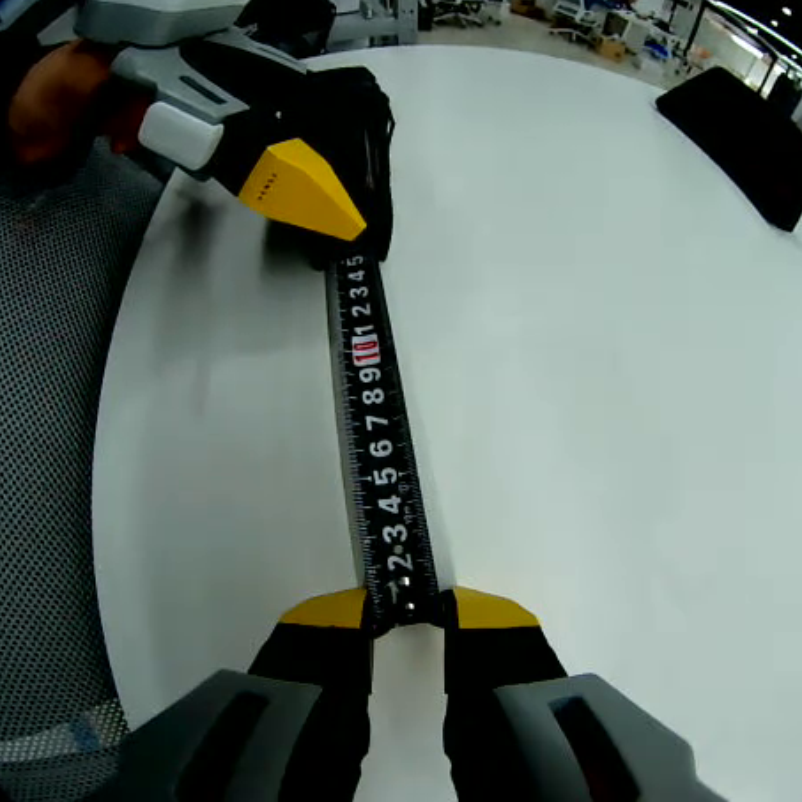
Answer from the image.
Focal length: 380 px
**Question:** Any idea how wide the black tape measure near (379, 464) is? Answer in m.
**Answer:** 0.024 metres

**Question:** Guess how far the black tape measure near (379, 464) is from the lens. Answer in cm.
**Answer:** 12.2 centimetres

